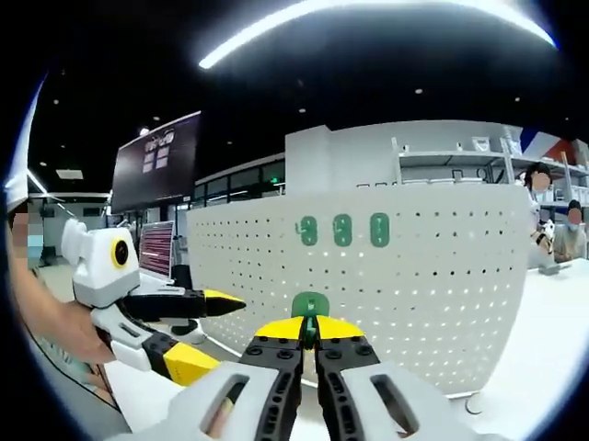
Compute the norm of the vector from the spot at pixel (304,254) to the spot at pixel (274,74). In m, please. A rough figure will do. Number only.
2.3

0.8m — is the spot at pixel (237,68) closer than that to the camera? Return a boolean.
false

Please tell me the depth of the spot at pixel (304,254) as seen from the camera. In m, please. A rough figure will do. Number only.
0.3

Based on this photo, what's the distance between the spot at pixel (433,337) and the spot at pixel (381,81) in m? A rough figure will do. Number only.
2.5

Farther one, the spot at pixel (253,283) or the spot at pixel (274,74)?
spot at pixel (274,74)

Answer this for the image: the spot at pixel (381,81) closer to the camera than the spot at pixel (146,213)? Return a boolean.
true

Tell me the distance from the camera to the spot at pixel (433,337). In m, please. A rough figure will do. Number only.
0.2

